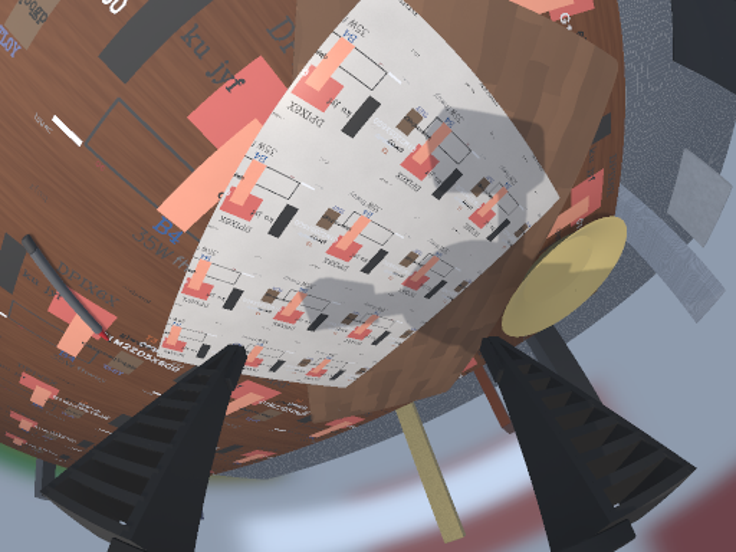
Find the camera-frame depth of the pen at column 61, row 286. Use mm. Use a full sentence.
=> The pen at column 61, row 286 sits 138 mm from the camera.
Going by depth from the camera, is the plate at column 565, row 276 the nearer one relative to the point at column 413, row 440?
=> yes
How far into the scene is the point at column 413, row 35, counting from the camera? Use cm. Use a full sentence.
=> The point at column 413, row 35 sits 11.4 cm from the camera.
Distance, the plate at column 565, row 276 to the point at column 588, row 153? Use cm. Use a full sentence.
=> As the crow flies, the plate at column 565, row 276 to the point at column 588, row 153 is 16.2 cm.
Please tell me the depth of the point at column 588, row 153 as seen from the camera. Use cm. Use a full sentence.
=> Measured from the camera, the point at column 588, row 153 is 19.5 cm away.
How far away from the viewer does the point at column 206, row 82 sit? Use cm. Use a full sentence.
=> The point at column 206, row 82 lies at roughly 10.6 cm from the camera.
